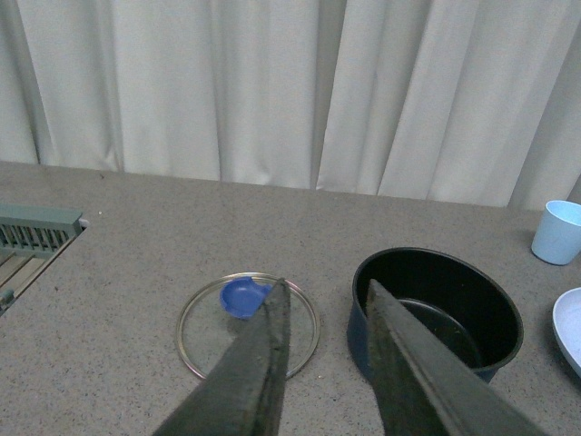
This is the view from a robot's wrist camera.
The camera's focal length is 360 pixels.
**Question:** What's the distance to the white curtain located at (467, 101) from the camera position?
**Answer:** 0.633 m

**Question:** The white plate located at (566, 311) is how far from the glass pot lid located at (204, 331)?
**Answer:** 0.472 m

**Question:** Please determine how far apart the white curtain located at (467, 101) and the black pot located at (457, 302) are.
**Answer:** 0.379 m

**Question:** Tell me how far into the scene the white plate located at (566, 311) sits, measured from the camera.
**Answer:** 0.478 m

